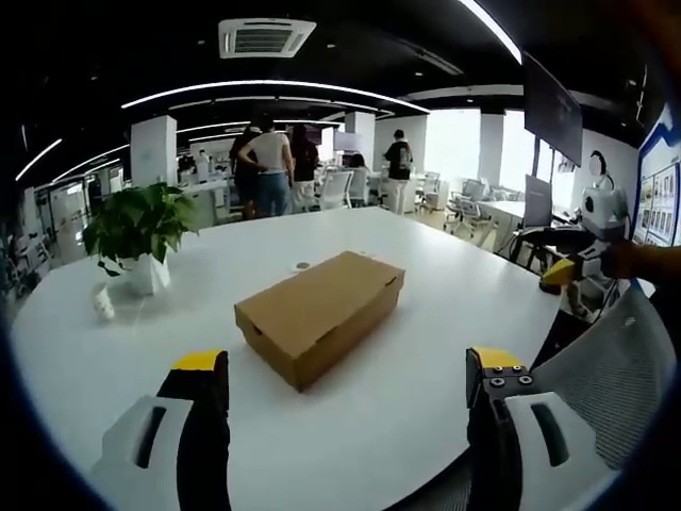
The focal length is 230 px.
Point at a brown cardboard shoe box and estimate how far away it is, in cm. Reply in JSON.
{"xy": [311, 318], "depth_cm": 31.6}
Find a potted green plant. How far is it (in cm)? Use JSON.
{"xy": [164, 213], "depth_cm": 43.8}
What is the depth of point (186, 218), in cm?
51.8
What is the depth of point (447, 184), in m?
4.633
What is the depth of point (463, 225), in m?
3.723
